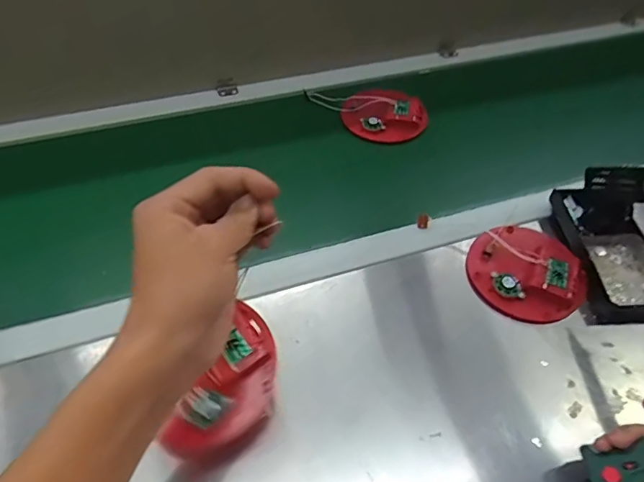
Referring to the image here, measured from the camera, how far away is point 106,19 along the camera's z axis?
2.399ft

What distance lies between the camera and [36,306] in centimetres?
83.7

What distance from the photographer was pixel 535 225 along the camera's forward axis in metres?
0.62

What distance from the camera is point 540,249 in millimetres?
545

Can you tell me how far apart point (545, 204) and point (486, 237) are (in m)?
0.12

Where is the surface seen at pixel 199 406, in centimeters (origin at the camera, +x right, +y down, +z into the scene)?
(-9.1, 12.4, 36.8)

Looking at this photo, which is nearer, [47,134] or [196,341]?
[196,341]

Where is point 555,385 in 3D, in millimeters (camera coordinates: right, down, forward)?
(220, 136, 464)

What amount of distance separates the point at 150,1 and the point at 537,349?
70.8cm

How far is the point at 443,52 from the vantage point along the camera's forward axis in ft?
2.81

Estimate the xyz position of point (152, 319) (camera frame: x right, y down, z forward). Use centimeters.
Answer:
(-8.8, 4.1, 25.6)

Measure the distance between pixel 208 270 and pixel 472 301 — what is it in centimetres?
32.9

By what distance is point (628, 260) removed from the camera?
0.54 metres

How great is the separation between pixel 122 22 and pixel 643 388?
31.96 inches

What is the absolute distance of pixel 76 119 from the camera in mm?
770

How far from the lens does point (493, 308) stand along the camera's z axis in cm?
50.7

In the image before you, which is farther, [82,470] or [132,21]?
[132,21]

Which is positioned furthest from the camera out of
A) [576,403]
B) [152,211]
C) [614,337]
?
[614,337]

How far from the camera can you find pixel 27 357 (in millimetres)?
489

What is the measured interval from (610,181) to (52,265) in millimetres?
823

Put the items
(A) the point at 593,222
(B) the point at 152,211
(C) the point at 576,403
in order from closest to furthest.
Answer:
1. (B) the point at 152,211
2. (C) the point at 576,403
3. (A) the point at 593,222

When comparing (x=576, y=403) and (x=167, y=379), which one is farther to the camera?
(x=576, y=403)

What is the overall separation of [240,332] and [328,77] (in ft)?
2.35
